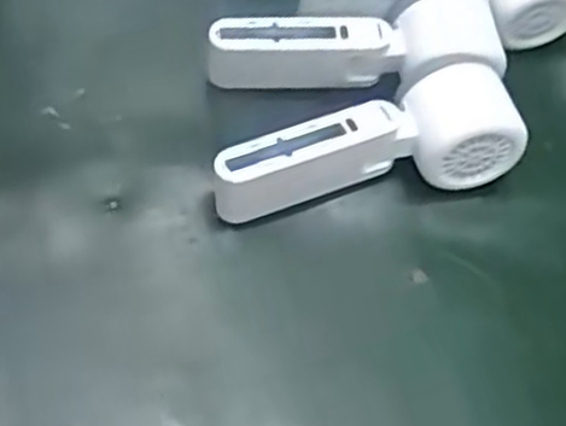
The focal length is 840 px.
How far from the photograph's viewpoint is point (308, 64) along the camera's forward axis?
486 mm

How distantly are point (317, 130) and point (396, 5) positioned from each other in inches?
4.44

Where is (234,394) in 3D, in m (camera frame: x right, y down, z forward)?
(-0.024, 0.089, 0.417)

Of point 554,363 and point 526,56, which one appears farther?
point 526,56

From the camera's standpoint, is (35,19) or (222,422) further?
(35,19)

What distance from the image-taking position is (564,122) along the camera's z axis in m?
0.523

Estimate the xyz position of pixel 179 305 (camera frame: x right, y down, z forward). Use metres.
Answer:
(-0.054, 0.048, 0.432)

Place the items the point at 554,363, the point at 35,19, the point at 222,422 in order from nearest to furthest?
the point at 222,422, the point at 554,363, the point at 35,19

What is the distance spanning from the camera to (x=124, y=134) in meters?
0.482

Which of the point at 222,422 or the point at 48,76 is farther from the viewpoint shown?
the point at 48,76

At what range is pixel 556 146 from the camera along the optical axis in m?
0.515

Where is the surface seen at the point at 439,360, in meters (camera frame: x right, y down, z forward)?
(0.078, 0.074, 0.439)

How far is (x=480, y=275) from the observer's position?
467mm

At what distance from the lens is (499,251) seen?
477 millimetres

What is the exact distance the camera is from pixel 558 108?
0.528 m

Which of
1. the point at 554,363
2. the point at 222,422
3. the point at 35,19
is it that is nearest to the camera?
the point at 222,422

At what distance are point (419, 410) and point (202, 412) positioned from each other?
4.18 inches

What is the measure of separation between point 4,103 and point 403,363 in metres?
0.260

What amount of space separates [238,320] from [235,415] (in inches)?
1.97

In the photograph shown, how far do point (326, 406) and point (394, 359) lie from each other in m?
0.043

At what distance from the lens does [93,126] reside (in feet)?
1.573

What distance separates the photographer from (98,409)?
0.398m

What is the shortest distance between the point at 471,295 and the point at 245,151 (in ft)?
0.467
